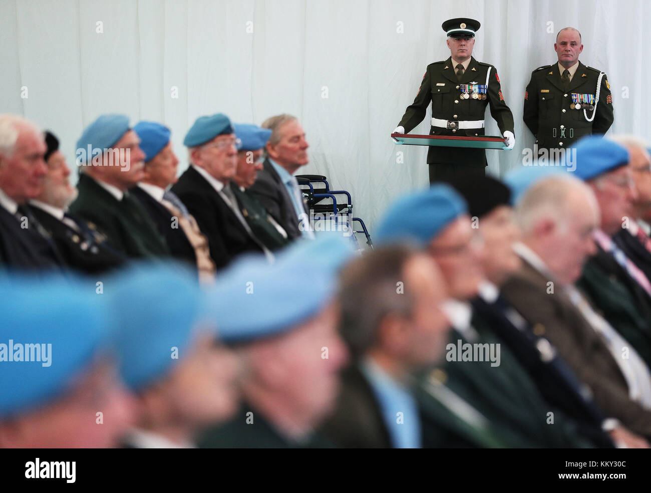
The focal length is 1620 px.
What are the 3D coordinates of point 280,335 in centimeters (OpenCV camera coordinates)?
(-6, 13, 232)

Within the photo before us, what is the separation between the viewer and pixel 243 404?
2342mm

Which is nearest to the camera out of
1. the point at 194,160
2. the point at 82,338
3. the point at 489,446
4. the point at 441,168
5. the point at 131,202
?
the point at 82,338

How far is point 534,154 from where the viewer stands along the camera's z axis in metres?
15.8

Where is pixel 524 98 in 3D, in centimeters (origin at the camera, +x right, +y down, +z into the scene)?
(195, -145, 1587)

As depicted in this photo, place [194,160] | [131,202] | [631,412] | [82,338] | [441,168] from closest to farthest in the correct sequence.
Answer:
[82,338] → [631,412] → [131,202] → [194,160] → [441,168]

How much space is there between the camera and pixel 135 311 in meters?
2.05

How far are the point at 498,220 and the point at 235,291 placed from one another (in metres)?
1.85

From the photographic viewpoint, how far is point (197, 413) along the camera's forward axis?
221 centimetres

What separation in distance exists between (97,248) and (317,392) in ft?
11.0

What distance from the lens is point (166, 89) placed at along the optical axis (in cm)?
1681

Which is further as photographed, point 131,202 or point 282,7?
point 282,7

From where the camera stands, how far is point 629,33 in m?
15.7

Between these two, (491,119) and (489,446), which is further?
(491,119)

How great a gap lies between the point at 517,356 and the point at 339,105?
13.0 metres

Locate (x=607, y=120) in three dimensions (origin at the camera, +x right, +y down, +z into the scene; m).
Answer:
(2.64, -1.18, 15.19)

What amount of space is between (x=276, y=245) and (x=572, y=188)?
11.6 ft

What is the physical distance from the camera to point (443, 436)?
9.74 ft

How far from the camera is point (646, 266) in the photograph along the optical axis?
5.82 m

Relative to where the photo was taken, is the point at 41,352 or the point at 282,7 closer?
the point at 41,352

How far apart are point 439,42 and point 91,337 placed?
1450cm
